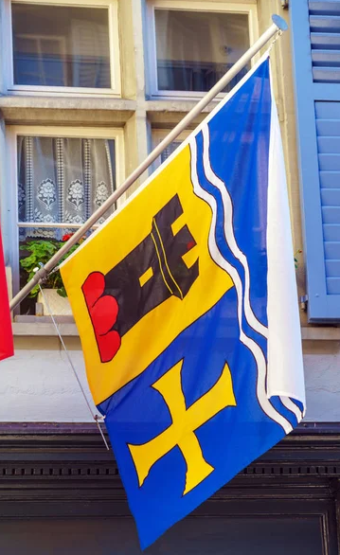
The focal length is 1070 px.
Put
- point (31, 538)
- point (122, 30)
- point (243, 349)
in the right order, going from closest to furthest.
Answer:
point (243, 349)
point (31, 538)
point (122, 30)

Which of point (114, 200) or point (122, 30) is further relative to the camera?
point (122, 30)

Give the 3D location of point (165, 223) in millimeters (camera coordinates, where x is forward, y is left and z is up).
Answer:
(5285, 23, 268)

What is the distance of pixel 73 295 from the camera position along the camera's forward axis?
17.8ft

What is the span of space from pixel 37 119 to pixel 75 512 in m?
2.49

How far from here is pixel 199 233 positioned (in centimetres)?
520

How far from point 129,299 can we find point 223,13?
9.39ft

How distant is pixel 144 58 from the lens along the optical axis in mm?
7005

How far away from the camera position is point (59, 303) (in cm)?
645

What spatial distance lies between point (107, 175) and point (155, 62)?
2.88ft

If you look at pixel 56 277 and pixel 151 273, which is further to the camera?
pixel 56 277

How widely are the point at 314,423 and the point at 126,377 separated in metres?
1.45

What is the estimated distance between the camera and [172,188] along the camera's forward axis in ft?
17.2

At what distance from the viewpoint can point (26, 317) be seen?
633 centimetres

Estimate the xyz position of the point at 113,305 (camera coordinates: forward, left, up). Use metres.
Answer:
(5.39, 0.29, -0.14)

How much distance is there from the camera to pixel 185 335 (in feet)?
16.9

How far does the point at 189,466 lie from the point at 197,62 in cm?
330

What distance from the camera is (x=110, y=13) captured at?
726 cm

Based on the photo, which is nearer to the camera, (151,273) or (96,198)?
(151,273)

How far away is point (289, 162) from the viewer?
6.70m

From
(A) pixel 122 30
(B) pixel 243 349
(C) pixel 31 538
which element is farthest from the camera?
(A) pixel 122 30

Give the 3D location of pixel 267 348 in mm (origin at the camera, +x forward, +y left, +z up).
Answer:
(4902, -446, -323)

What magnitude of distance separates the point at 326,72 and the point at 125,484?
120 inches
